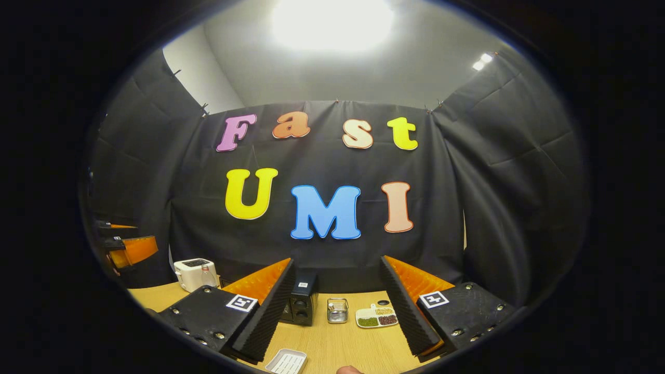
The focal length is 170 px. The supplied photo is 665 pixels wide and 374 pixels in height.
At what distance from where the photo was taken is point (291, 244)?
2.458 ft

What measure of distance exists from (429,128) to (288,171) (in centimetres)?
100.6

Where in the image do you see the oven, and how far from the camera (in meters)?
(301, 304), 0.380 meters

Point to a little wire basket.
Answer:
(337, 310)

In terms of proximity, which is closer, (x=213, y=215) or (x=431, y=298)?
(x=431, y=298)

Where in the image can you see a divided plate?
(376, 316)

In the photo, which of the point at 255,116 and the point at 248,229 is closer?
the point at 248,229

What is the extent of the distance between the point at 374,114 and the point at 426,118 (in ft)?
1.398

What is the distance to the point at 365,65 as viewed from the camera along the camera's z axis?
150.9 centimetres

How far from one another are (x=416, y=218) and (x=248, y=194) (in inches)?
35.22

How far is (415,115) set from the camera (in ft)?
3.400

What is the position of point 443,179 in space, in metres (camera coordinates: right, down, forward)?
(0.628, -0.072, 0.811)

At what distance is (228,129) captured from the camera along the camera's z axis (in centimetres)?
92.1

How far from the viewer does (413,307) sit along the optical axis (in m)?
0.061

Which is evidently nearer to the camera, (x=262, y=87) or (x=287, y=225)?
(x=287, y=225)

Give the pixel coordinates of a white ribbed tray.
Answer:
[287, 361]

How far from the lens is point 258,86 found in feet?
5.935

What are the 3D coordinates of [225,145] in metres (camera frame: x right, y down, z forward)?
(-0.693, -0.326, 0.874)

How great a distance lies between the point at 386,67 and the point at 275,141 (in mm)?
1854

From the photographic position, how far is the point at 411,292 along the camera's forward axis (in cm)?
7.9

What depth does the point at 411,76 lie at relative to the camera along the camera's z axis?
4.978 ft

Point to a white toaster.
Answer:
(195, 272)
